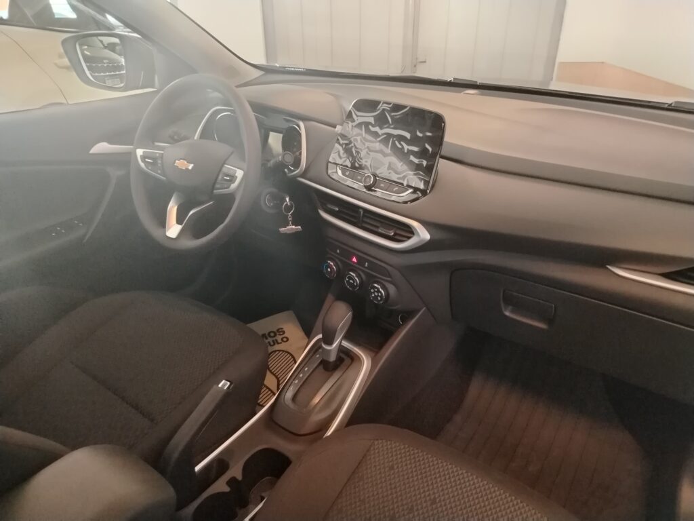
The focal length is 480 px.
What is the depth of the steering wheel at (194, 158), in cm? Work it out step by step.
Endpoints: (195, 74), (195, 251)
True span: about 37.9 cm
Span in the image = 251 - 74 = 177 px
Distance = focal length * true span / span in the image = 480 * 37.9 / 177 = 102.8 cm
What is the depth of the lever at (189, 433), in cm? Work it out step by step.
Endpoints: (222, 380), (178, 509)
True span: about 21.6 cm
Span in the image = sqrt((222 - 178)^2 + (509 - 380)^2) = 136 px
Distance = focal length * true span / span in the image = 480 * 21.6 / 136 = 76.2 cm
